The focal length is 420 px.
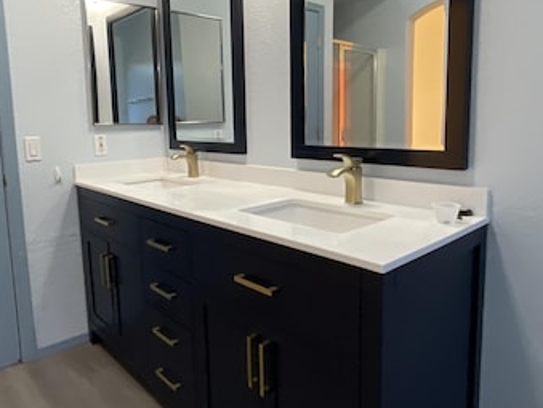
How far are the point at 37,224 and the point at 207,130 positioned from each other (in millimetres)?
970

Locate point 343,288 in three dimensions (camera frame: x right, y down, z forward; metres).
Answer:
(0.16, 0.19, 0.97)

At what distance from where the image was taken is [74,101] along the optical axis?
2.11 m

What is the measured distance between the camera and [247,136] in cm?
196

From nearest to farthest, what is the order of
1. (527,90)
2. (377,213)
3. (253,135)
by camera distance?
(527,90) < (377,213) < (253,135)

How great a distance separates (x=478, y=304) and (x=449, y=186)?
36 centimetres

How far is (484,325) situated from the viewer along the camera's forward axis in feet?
4.28

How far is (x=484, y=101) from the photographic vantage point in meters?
1.20

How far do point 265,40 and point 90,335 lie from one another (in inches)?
71.3

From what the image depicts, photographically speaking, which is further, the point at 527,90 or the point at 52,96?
the point at 52,96

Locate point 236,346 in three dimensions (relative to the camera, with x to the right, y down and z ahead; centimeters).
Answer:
(-11, 42, 131)

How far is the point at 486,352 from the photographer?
4.32 ft

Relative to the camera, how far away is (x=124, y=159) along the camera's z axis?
234 centimetres

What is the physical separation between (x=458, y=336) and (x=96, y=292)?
5.61 feet

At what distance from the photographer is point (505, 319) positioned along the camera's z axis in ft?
4.14

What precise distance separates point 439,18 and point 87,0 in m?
1.72

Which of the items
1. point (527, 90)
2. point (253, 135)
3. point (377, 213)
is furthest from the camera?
point (253, 135)

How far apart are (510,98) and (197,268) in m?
1.06

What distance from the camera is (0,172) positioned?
1926mm

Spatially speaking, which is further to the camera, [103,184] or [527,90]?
[103,184]

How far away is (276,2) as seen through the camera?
1.69 meters

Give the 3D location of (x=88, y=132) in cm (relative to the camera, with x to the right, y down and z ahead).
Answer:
(-97, -39, 218)

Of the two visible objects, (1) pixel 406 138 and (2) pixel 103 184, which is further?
(2) pixel 103 184
